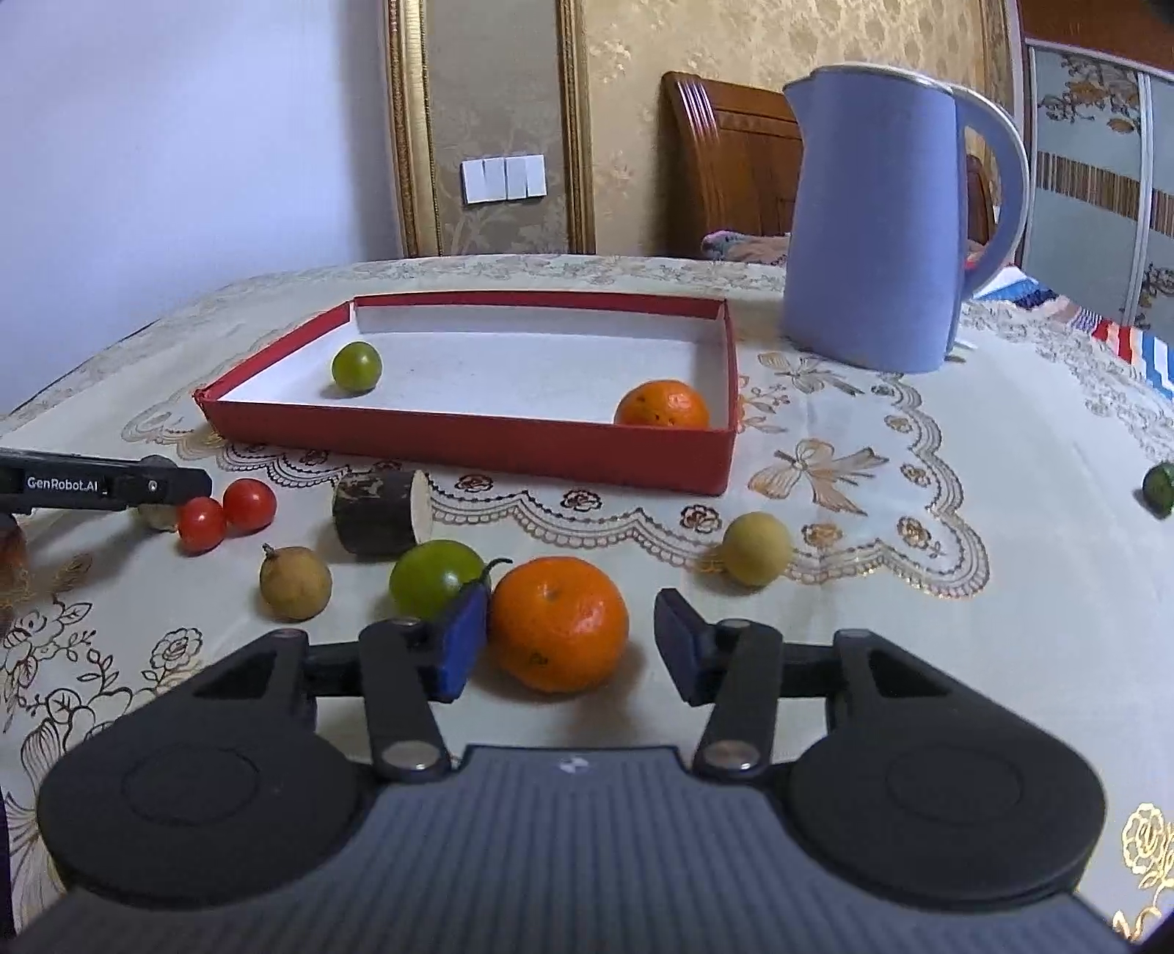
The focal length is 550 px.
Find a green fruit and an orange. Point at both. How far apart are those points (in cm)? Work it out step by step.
Green fruit: pixel (430, 574), depth ≈ 17.1 cm
Orange: pixel (556, 610), depth ≈ 15.6 cm
Offset across the image ≈ 4.2 cm
Depth offset = 17.1 - 15.6 = 1.5 cm
Straight-line distance = √(offset across the image² + depth offset²) = √(4.2² + 1.5²) = 4.5 cm
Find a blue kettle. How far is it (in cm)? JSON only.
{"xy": [878, 276], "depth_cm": 33.8}
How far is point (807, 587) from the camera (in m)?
0.192
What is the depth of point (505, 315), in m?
0.423
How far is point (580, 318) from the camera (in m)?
0.409
